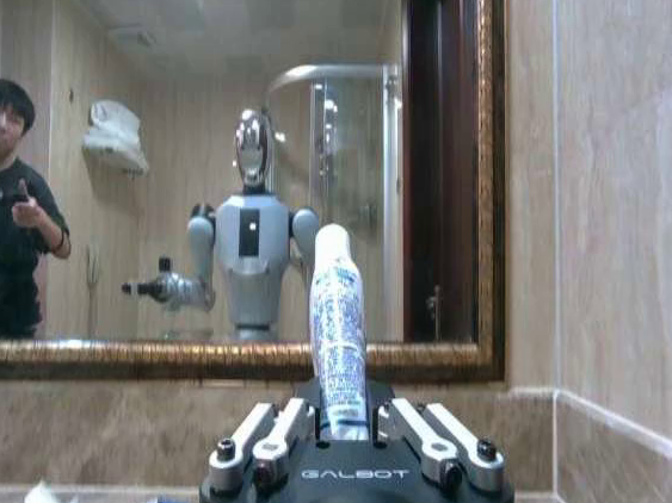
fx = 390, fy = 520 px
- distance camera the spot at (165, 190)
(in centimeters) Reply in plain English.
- From the lens, the spot at (165, 190) is about 289 cm away.
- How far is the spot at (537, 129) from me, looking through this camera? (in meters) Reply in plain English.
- The estimated depth of the spot at (537, 129) from the camera is 0.67 m.
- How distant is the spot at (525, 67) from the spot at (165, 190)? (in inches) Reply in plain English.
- Measured point to point, the spot at (165, 190) and the spot at (525, 67) are 108 in apart.
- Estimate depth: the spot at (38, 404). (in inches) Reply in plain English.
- The spot at (38, 404) appears at a camera distance of 24 in.
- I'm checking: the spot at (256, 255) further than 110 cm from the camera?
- yes
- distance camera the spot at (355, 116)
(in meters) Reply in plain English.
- The distance between the lens and the spot at (355, 116) is 2.51 m.
